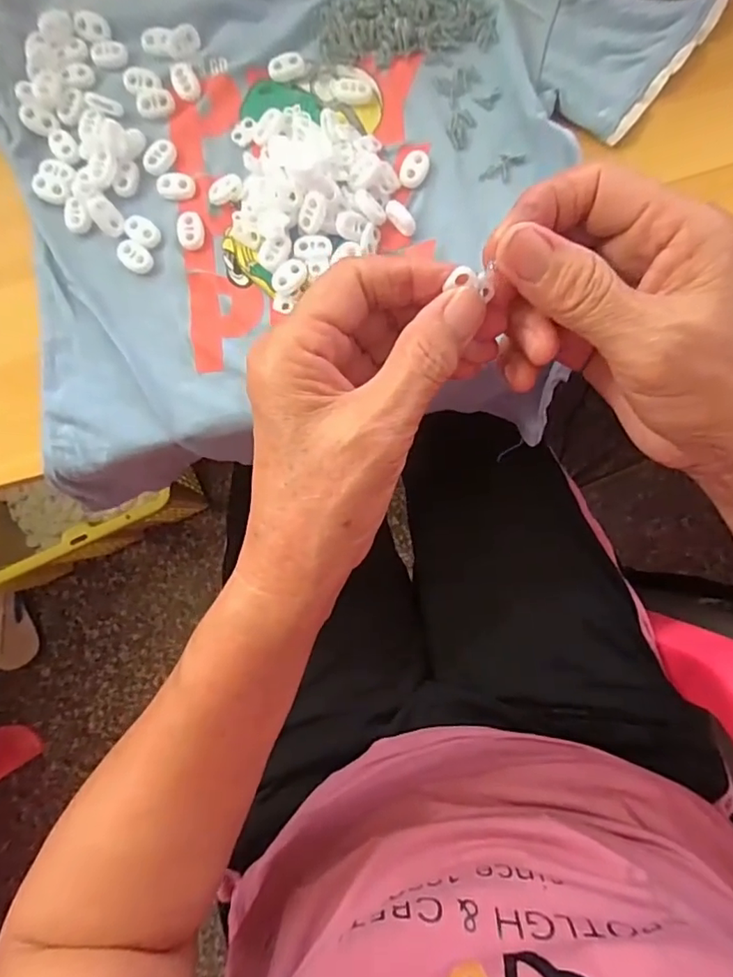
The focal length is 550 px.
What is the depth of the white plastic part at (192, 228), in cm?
32.6
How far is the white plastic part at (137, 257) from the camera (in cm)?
32.6
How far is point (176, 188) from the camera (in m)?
0.327
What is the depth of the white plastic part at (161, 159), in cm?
33.2
